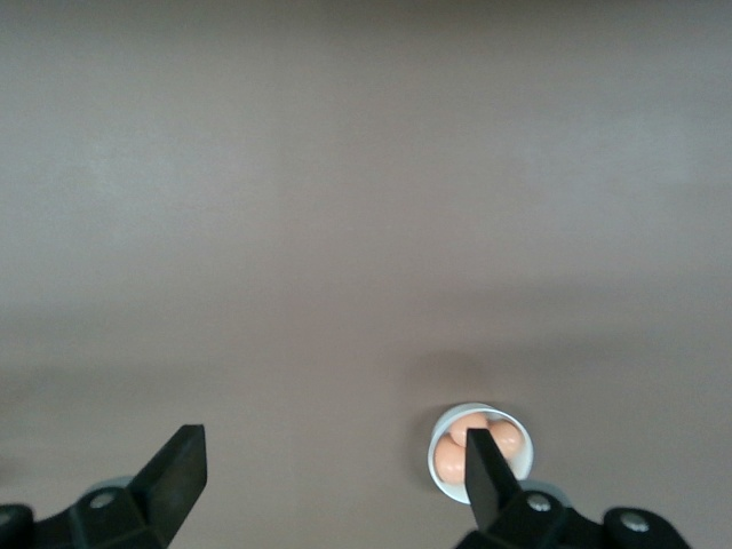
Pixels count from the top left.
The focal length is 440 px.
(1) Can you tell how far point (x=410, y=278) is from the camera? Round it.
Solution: approx. 52 cm
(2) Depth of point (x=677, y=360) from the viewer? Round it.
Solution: approx. 55 cm
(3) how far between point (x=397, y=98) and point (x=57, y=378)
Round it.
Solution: approx. 52 cm
